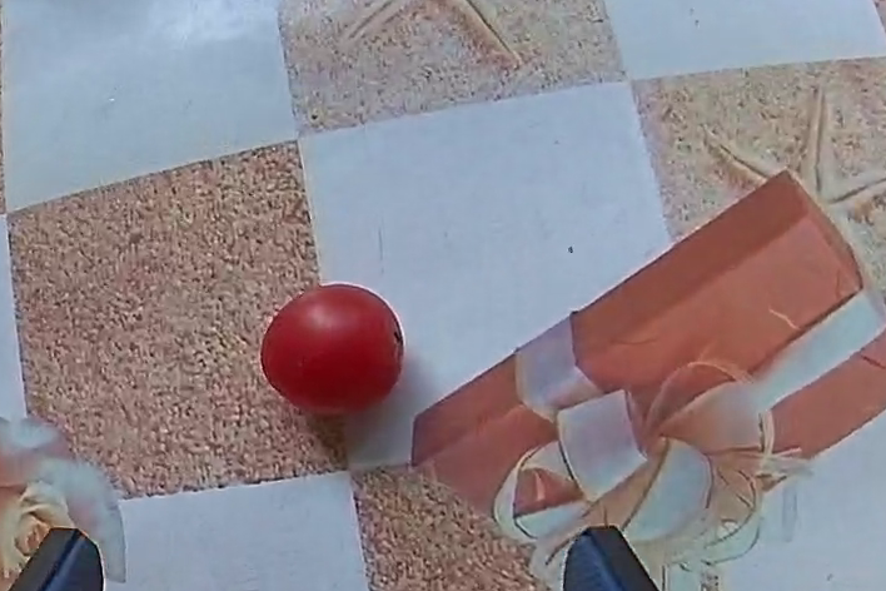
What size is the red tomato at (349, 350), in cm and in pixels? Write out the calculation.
Physical size ≈ 2.4 cm
Endpoints: (260, 350), (404, 350)
Size in pixels = 404 − 260 = 144 px
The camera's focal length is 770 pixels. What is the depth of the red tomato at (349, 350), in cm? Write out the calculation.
Distance from the camera = focal length × physical size / size in pixels = 770 × 2.4 / 144 = 12.8 cm
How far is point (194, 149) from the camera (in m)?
0.15
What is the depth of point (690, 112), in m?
0.13
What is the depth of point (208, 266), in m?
0.15
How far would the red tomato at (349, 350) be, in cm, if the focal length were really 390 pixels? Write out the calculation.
Distance from the camera = focal length × physical size / size in pixels = 390 × 2.4 / 144 = 6.5 cm
